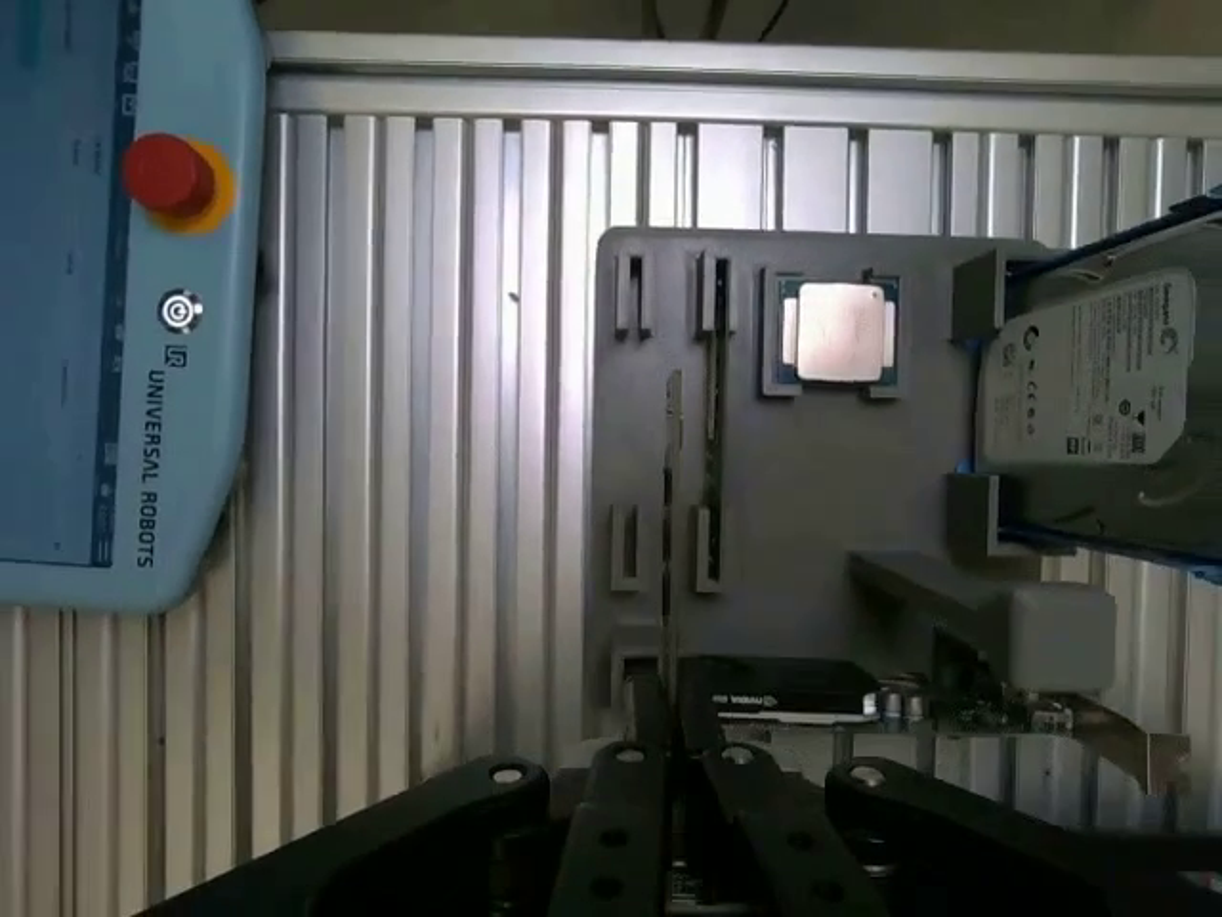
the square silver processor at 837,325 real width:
4.9 cm.
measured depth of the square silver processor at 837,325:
32.4 cm.
